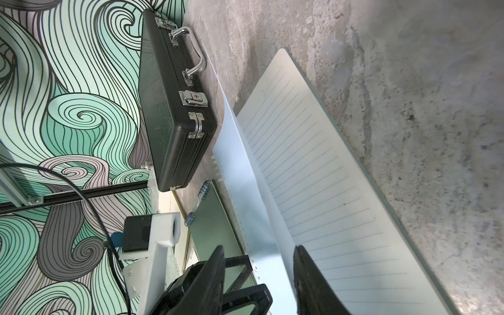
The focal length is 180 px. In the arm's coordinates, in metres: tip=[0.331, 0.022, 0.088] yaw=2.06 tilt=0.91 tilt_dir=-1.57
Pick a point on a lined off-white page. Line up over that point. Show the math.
Lined off-white page: pixel (336, 217)
Spot straight below the gripper: (333, 213)
Gap right in the picture: about 0.003 m
Gap up in the picture: about -0.001 m
Picture right, in the arm's axes = (cos(yaw), sin(yaw)) = (cos(2.06), sin(2.06)) = (-0.470, 0.883)
Picture up, in the arm's axes = (-sin(yaw), cos(yaw)) = (-0.883, -0.470)
Move = gap right * picture right + gap up * picture up = 0.003 * (-0.470, 0.883) + (-0.001) * (-0.883, -0.470) = (-0.001, 0.003) m
Goal = tip + move = (0.331, 0.022) + (-0.001, 0.003) = (0.330, 0.025) m
Length of the move = sqrt((-0.001)^2 + 0.003^2) = 0.003 m
Lined up already (within 0.02 m)? 0.003 < 0.02, so yes
